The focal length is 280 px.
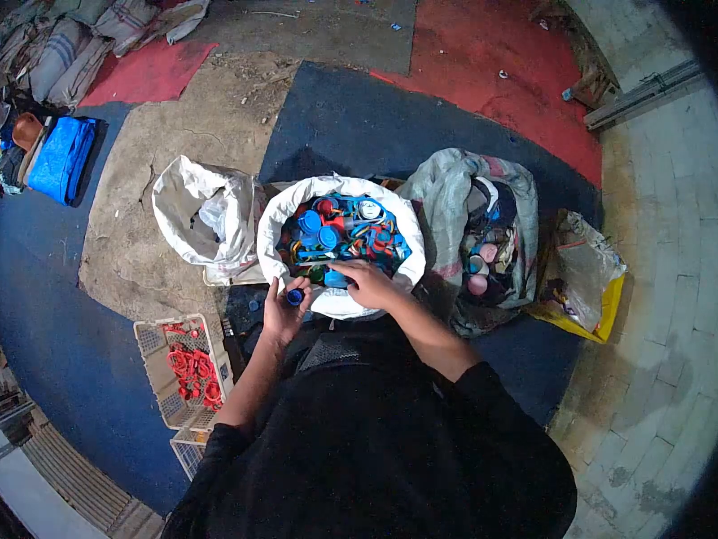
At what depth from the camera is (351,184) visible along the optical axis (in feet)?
1.975

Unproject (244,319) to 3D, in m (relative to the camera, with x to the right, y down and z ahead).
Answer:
(-0.627, 0.279, 1.408)

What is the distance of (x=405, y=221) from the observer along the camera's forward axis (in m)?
0.631

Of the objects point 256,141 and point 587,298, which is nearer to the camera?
point 587,298

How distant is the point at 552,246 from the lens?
0.916 m

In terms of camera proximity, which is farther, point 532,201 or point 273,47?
point 273,47

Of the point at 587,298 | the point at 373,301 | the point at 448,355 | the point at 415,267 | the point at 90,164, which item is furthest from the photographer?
the point at 90,164

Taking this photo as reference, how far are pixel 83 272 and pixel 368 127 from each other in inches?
85.36

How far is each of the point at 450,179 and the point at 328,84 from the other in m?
1.136

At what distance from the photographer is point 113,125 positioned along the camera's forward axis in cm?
109.6

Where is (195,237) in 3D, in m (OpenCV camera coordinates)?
(-0.456, -0.093, 0.672)

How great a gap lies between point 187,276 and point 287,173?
31.03 inches

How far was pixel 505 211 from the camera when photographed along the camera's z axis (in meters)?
0.822

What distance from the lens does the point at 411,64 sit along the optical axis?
1.411 m

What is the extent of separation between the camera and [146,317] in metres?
1.315

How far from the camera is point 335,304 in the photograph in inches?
24.79

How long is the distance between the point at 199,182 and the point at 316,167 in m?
0.825

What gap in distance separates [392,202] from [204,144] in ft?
4.158

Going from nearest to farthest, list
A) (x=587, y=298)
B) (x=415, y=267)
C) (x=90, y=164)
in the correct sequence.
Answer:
(x=415, y=267), (x=587, y=298), (x=90, y=164)

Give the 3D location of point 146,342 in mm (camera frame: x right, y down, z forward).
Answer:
(-810, 287, 802)

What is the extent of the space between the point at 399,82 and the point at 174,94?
1432mm

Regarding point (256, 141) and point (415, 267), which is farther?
point (256, 141)

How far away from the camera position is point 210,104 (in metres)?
1.229
